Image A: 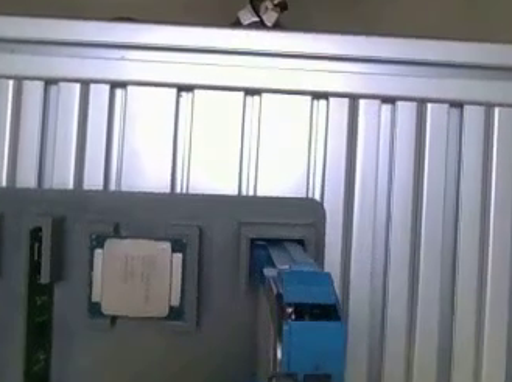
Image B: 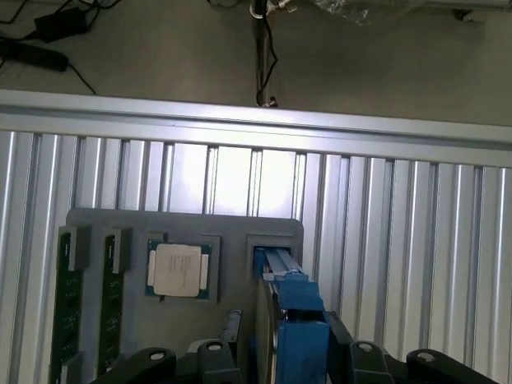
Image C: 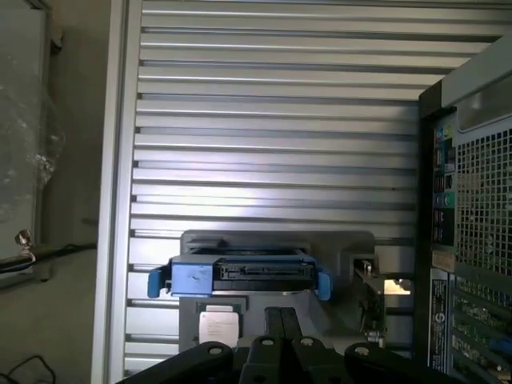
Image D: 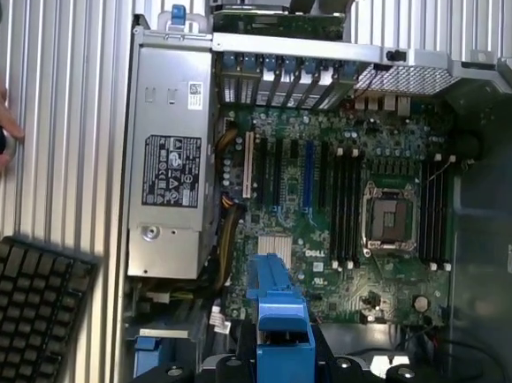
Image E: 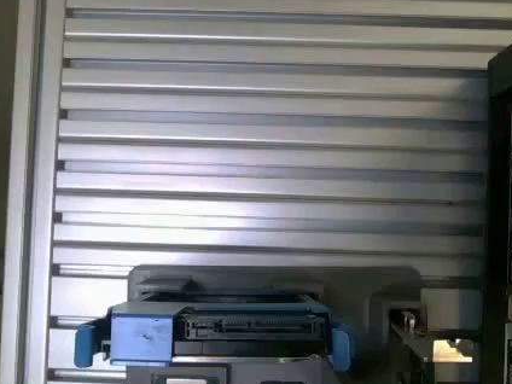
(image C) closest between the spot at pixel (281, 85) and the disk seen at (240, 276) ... disk seen at (240, 276)
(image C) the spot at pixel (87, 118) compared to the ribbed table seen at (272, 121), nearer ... ribbed table seen at (272, 121)
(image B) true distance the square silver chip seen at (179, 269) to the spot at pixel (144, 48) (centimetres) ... 111.7
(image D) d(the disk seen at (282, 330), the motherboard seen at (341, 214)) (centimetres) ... 37.8
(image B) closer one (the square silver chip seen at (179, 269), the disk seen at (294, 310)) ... disk
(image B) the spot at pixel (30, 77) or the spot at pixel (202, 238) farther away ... spot at pixel (30, 77)
